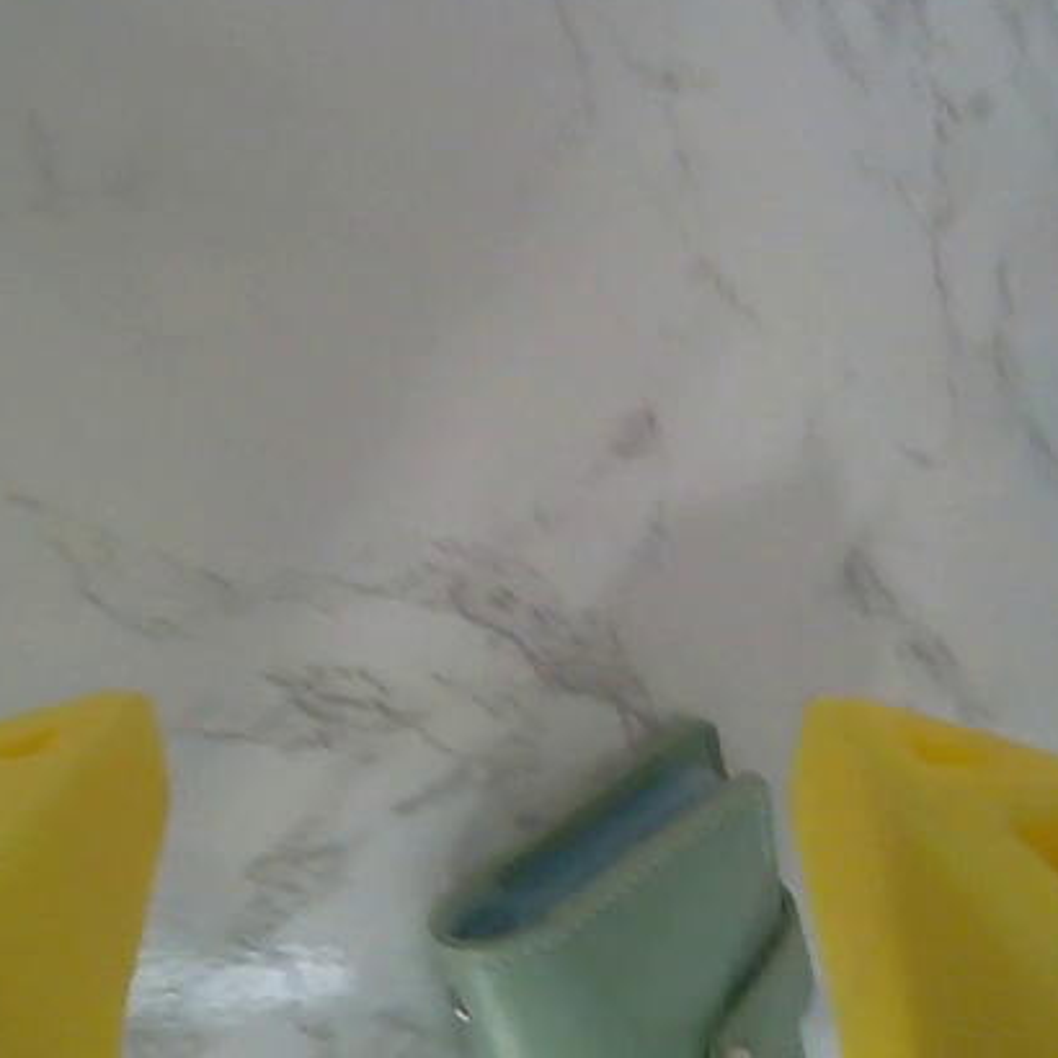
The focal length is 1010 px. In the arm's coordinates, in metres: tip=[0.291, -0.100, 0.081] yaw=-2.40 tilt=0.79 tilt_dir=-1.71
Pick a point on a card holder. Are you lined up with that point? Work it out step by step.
Card holder: pixel (641, 930)
Going straight down, the gripper lands at: (192, 612)
Offset right in the image ~ 0.076 m
Offset up in the image ~ -0.064 m
Image right, in the arm's axes = (cos(yaw), sin(yaw)) = (cos(-2.40), sin(-2.40)) = (-0.737, -0.675)
Image up, in the arm's axes = (-sin(yaw), cos(yaw)) = (0.675, -0.737)
Move = offset right * image right + offset up * image up = 0.076 * (-0.737, -0.675) + (-0.064) * (0.675, -0.737) = (-0.099, -0.004) m
Target = tip + move = (0.291, -0.100) + (-0.099, -0.004) = (0.192, -0.104) m
Length of the move = sqrt((-0.099)**2 + (-0.004)**2) = 0.099 m
Lined up (within 0.02 m)? 0.099 >= 0.02, so no
